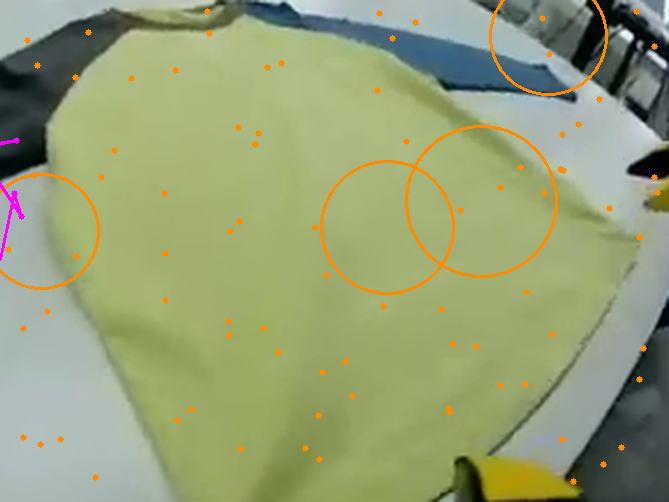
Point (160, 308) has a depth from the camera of 19 cm.
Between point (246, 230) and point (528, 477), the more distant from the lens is point (246, 230).
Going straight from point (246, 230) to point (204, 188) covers 4 cm.
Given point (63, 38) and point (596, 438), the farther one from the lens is point (63, 38).
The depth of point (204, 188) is 25 cm.
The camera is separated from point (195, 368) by 18 cm.
